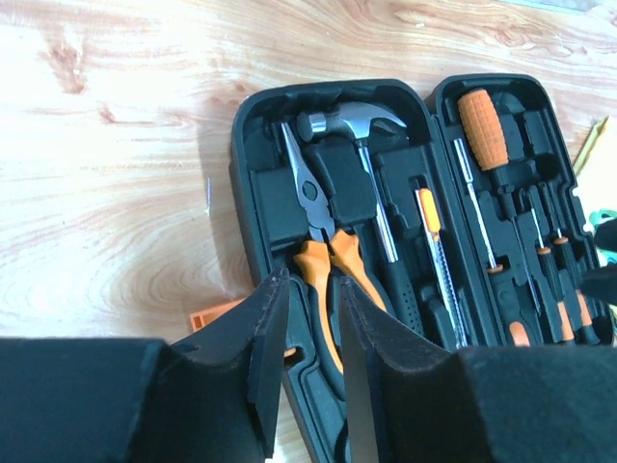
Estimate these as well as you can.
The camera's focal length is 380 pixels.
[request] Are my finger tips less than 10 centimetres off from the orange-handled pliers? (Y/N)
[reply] Y
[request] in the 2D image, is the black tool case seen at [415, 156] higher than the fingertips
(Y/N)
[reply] Y.
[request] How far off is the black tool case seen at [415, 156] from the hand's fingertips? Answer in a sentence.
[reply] From the end effector fingertips to the black tool case it is 14.5 centimetres.
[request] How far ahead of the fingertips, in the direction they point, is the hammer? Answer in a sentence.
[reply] In the gripper's forward direction, the gap from the tips to the hammer measures 12.7 centimetres.
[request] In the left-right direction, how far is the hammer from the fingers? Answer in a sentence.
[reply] Compared with the fingertips, the hammer sits off to the side by 2.1 centimetres to the right.
